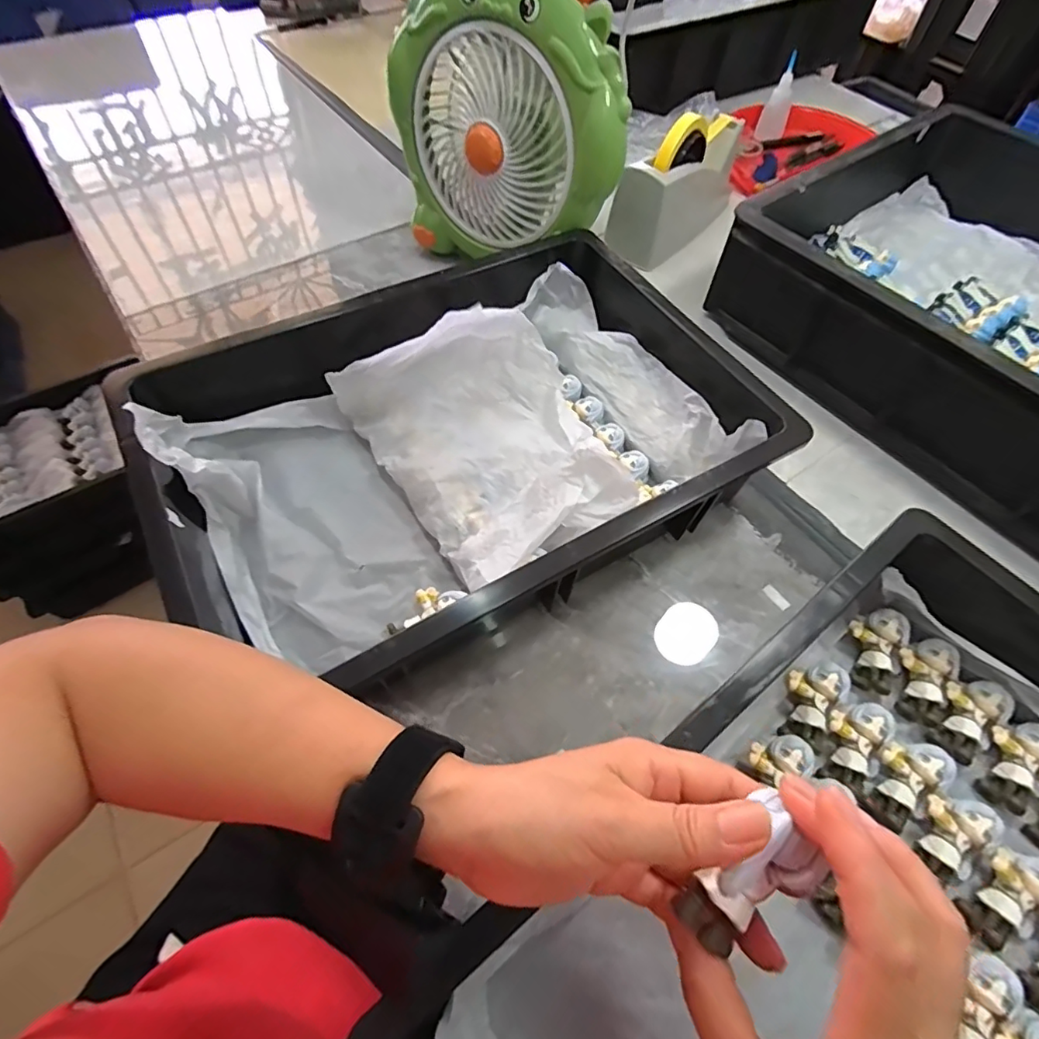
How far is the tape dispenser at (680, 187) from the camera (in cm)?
65.3
